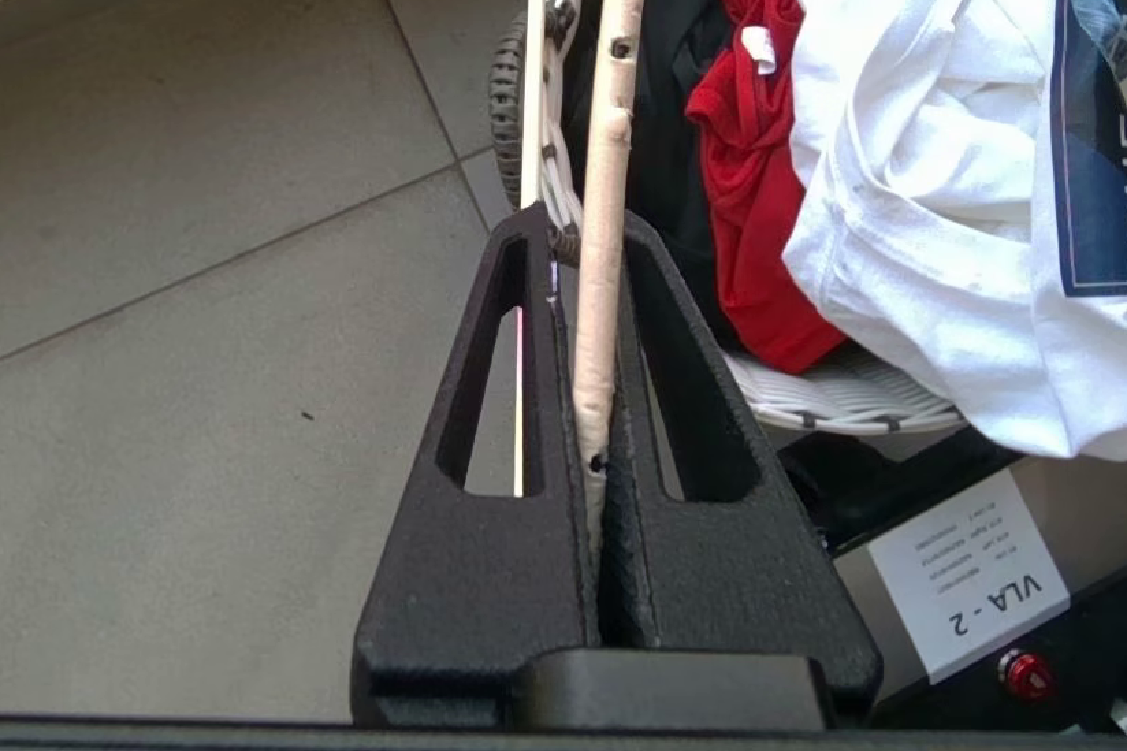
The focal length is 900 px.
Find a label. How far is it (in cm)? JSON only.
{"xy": [966, 564], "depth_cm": 53.2}
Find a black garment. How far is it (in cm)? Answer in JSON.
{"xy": [687, 30], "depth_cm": 46.5}
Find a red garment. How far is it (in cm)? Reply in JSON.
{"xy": [741, 103], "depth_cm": 44.5}
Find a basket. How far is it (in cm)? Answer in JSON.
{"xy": [851, 397], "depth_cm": 47.9}
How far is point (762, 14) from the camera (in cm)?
45.7
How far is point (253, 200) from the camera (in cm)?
75.0
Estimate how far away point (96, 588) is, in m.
0.728
